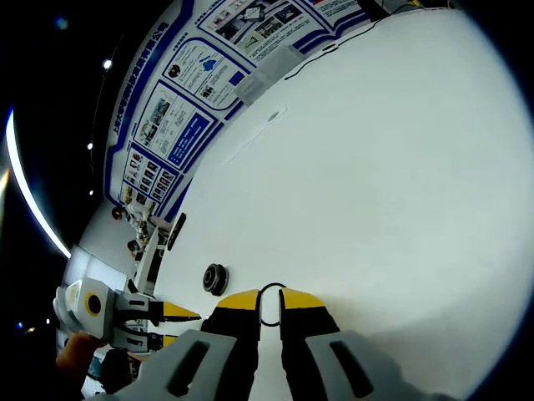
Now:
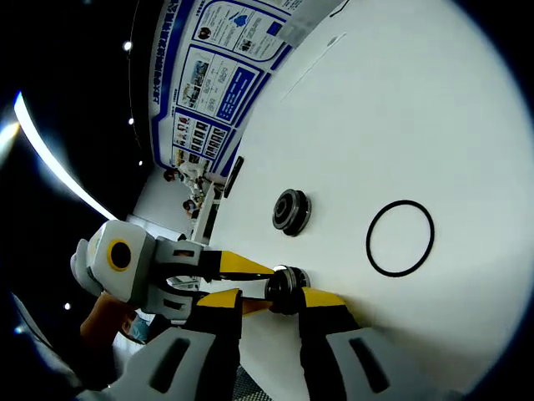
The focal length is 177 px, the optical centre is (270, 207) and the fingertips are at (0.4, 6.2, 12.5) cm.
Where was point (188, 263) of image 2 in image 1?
[141, 310]
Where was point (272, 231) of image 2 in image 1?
[202, 291]
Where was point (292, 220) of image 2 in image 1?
[215, 286]
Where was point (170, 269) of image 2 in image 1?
[128, 314]
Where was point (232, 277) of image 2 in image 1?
[172, 319]
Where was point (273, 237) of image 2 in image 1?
[203, 295]
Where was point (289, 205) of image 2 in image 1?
[213, 275]
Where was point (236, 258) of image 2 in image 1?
[174, 307]
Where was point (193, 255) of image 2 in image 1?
[143, 304]
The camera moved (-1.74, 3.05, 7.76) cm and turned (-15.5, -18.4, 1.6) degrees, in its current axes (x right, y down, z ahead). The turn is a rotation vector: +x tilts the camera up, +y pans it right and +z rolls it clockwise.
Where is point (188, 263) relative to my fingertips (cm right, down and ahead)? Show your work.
Same point in image 1: (141, 310)
Lens distortion: too large to triangulate
Depth by eye ≈ 14.2 cm
Right of the camera ≈ -7.3 cm
Down from the camera ≈ 5.1 cm
Offset = (right, down, depth) - fingertips = (-7.3, 5.1, 14.2) - (0.4, 6.2, 12.5) = (-7.7, -1.1, 1.7) cm
Between the fingers? no
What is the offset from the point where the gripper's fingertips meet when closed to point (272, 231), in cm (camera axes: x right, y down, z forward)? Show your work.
Same point in image 1: (202, 291)
Lens distortion: too large to triangulate
Depth by eye ≈ 21.9 cm
Right of the camera = (x - centre x) * depth / focal length = (272 - 270) * 21.9 / 177 = 0.2 cm
Down from the camera = (y - centre y) * depth / focal length = (231 - 207) * 21.9 / 177 = 3.0 cm
Offset = (right, down, depth) - fingertips = (0.2, 3.0, 21.9) - (0.4, 6.2, 12.5) = (-0.2, -3.2, 9.4) cm
Between the fingers? no
